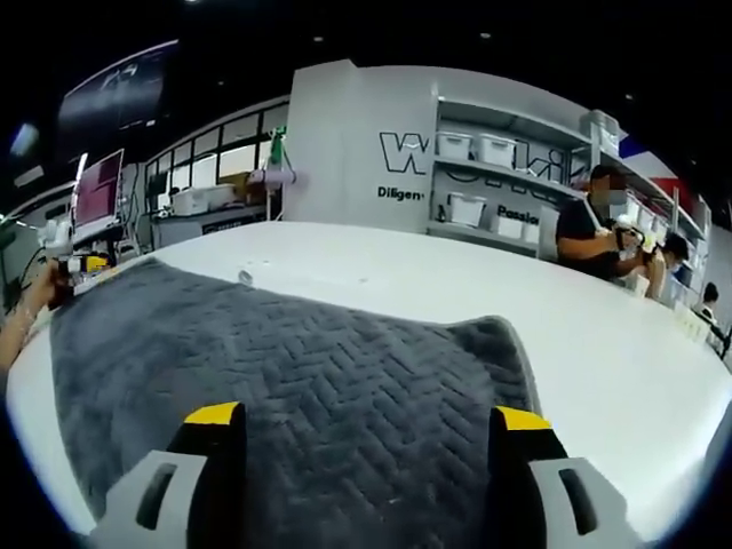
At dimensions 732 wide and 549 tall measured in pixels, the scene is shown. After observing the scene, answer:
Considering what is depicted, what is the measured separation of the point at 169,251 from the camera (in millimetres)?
538

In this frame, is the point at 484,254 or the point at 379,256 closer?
the point at 379,256

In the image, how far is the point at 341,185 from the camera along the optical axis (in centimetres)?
247.6

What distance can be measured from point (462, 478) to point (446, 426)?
42mm

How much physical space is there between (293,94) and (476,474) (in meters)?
3.261

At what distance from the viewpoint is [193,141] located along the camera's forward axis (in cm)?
318.7

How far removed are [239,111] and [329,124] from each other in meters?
2.093

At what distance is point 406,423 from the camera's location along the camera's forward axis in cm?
14.2

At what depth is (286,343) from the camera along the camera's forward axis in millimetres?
213

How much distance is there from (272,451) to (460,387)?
0.143 m

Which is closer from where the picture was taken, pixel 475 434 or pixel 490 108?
pixel 475 434

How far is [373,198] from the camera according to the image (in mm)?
2495

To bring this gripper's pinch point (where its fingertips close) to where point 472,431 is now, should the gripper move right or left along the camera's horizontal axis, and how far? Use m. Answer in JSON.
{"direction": "right", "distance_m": 0.059}

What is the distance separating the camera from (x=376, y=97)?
1986mm

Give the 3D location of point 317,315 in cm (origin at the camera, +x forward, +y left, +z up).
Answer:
(26.5, 5.6, -2.3)

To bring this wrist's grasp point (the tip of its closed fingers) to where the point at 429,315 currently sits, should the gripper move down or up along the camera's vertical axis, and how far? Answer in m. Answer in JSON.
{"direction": "up", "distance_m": 0.030}

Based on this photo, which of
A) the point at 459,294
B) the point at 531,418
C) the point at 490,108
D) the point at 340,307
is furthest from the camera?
the point at 490,108

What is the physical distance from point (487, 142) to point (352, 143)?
4.810 ft

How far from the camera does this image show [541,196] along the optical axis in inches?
75.29

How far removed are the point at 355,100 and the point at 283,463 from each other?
9.699 ft

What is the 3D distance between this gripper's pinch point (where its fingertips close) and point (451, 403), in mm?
63

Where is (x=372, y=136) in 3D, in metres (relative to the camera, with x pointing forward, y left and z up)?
(2.205, -0.049, 1.708)

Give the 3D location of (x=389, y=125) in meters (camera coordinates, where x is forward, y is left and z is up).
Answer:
(2.118, -0.233, 1.818)

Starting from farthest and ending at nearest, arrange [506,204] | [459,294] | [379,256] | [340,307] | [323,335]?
[506,204] > [379,256] > [459,294] > [340,307] > [323,335]

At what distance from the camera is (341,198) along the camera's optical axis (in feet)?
8.313

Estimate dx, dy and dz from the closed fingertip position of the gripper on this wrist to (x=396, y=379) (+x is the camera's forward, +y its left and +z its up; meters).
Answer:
(0.054, -0.011, -0.011)
